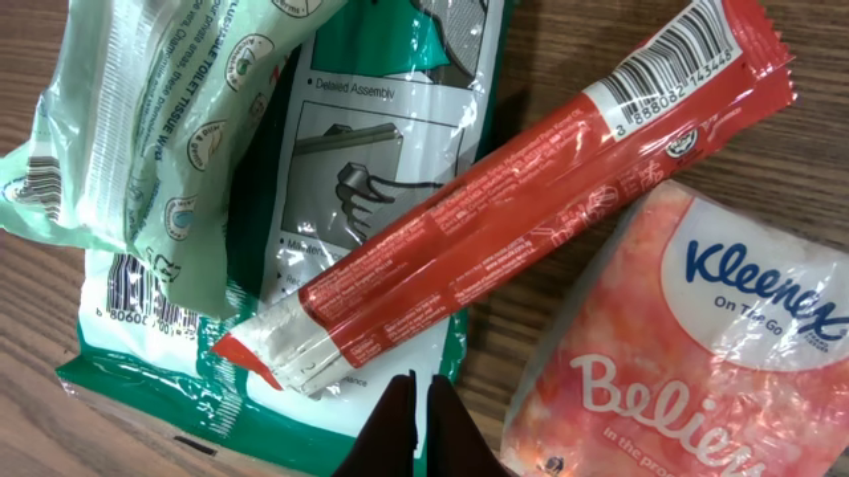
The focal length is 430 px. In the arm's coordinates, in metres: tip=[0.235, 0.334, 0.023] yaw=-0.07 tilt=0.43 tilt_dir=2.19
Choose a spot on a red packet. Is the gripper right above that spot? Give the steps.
Red packet: at (532, 199)
Where the gripper would land: (446, 354)
Offset right in the picture ≈ 0.022 m
Offset up in the picture ≈ 0.043 m
Picture right, in the arm's axes = (cos(yaw), sin(yaw)) = (cos(-0.07), sin(-0.07)) = (0.998, -0.070)
Picture up, in the arm's axes = (-sin(yaw), cos(yaw)) = (0.070, 0.998)
Move = offset right * picture right + offset up * picture up = 0.022 * (0.998, -0.070) + 0.043 * (0.070, 0.998) = (0.025, 0.041) m
New position = tip + move = (0.235, 0.334) + (0.025, 0.041) = (0.260, 0.375) m
Length of the move = sqrt(0.025^2 + 0.041^2) = 0.048 m
Lined up (within 0.02 m)? 0.048 >= 0.02, so no
